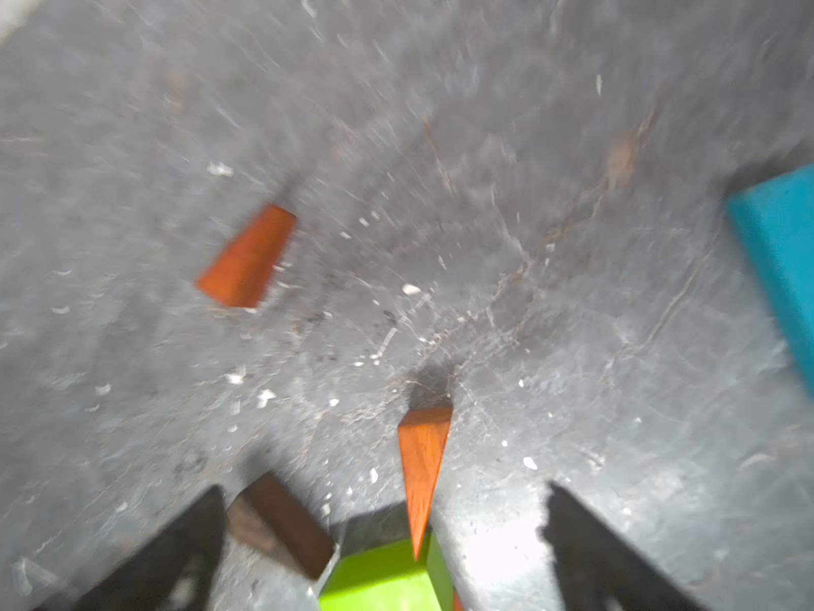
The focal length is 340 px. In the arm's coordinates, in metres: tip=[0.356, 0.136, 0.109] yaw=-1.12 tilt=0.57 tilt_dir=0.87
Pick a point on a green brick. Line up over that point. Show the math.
Green brick: at (381, 582)
Going straight down, the gripper lands at: (431, 430)
Gap right in the image ≈ -0.025 m
Gap up in the image ≈ -0.070 m
Image right, in the arm's axes = (cos(yaw), sin(yaw)) = (cos(-1.12), sin(-1.12)) = (0.436, -0.900)
Image up, in the arm's axes = (-sin(yaw), cos(yaw)) = (0.900, 0.436)
Move = gap right × image right + gap up × image up = -0.025 × (0.436, -0.900) + (-0.070) × (0.900, 0.436) = (-0.074, -0.008) m
Target = tip + move = (0.356, 0.136) + (-0.074, -0.008) = (0.282, 0.128) m
Length of the move = √((-0.074)² + (-0.008)²) = 0.074 m
Lined up before the move (within 0.02 m)? 0.074 ≥ 0.02, so no
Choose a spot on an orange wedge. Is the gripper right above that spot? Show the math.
Orange wedge: at (424, 460)
Going straight down, the gripper lands at: (431, 430)
Gap right in the image ≈ -0.004 m
Gap up in the image ≈ -0.013 m
Image right, in the arm's axes = (cos(yaw), sin(yaw)) = (cos(-1.12), sin(-1.12)) = (0.436, -0.900)
Image up, in the arm's axes = (-sin(yaw), cos(yaw)) = (0.900, 0.436)
Move = gap right × image right + gap up × image up = -0.004 × (0.436, -0.900) + (-0.013) × (0.900, 0.436) = (-0.013, -0.002) m
Target = tip + move = (0.356, 0.136) + (-0.013, -0.002) = (0.343, 0.134) m
Length of the move = √((-0.013)² + (-0.002)²) = 0.013 m
Lined up (within 0.02 m)? 0.013 < 0.02, so yes
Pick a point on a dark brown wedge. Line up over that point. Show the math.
Dark brown wedge: at (277, 521)
Going straight down, the gripper lands at: (431, 430)
Gap right in the image ≈ -0.086 m
Gap up in the image ≈ -0.054 m
Image right, in the arm's axes = (cos(yaw), sin(yaw)) = (cos(-1.12), sin(-1.12)) = (0.436, -0.900)
Image up, in the arm's axes = (-sin(yaw), cos(yaw)) = (0.900, 0.436)
Move = gap right × image right + gap up × image up = -0.086 × (0.436, -0.900) + (-0.054) × (0.900, 0.436) = (-0.086, 0.054) m
Target = tip + move = (0.356, 0.136) + (-0.086, 0.054) = (0.270, 0.190) m
Length of the move = √((-0.086)² + 0.054²) = 0.102 m
Lined up before the move (within 0.02 m)? 0.102 ≥ 0.02, so no
